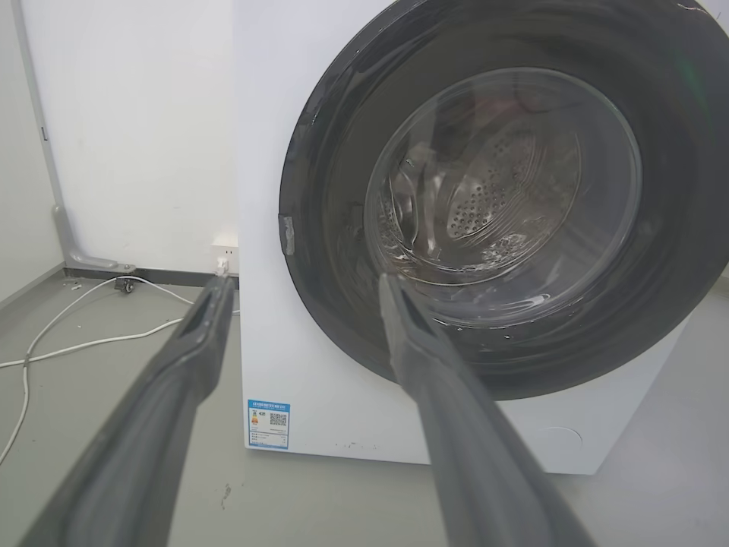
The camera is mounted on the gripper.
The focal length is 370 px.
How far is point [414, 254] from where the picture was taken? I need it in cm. 51.9 cm
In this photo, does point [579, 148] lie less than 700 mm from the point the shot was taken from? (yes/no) yes
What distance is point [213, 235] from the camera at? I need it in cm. 111.1 cm
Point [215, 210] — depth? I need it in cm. 106.6 cm
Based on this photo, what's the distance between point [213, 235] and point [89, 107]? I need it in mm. 475 mm
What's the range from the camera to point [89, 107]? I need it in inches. 34.5 in
